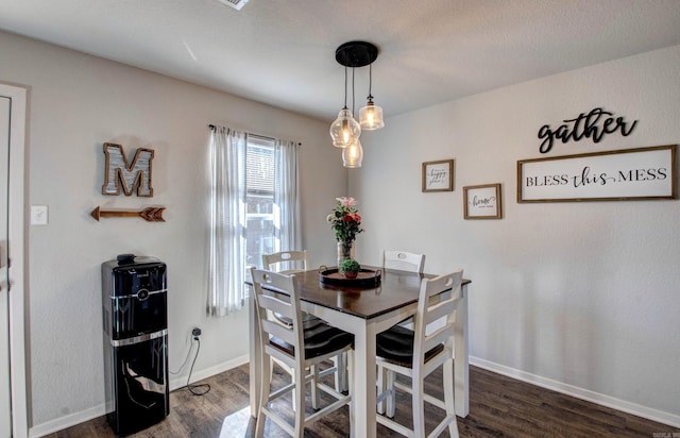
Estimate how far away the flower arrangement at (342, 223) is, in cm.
217.0
